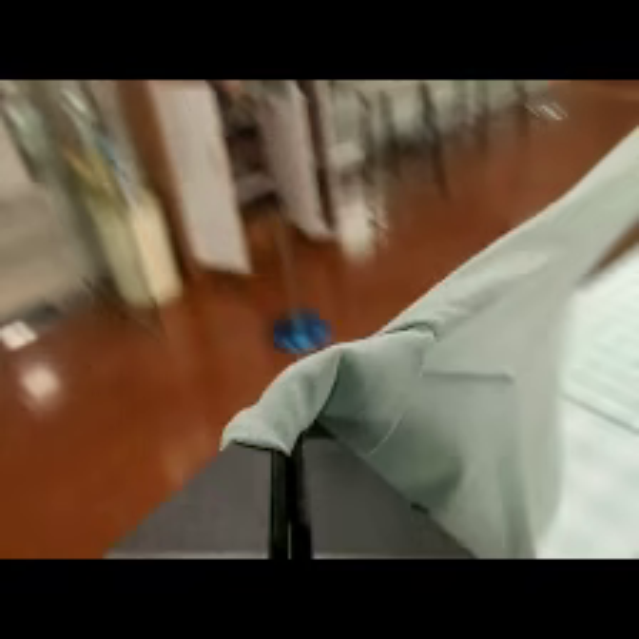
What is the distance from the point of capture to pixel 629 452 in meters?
1.005

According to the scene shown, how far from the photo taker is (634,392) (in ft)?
3.687

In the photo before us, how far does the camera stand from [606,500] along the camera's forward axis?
3.060 ft

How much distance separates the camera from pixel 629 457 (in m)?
0.995

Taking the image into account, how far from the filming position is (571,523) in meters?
0.908

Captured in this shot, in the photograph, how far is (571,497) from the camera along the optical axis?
94.6 cm
